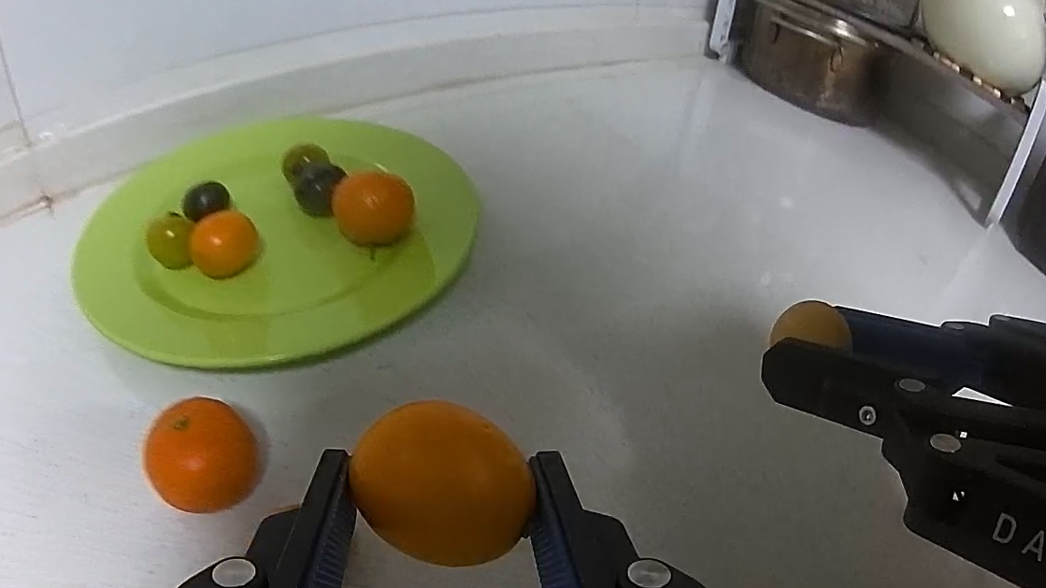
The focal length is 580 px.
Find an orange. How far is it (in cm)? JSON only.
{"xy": [438, 480], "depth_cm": 9.4}
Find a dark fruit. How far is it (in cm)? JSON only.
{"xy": [205, 198], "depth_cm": 28.6}
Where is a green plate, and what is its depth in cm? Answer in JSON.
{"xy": [314, 295], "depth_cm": 26.3}
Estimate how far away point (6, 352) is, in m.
0.236
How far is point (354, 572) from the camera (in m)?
0.174
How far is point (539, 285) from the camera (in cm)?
27.9
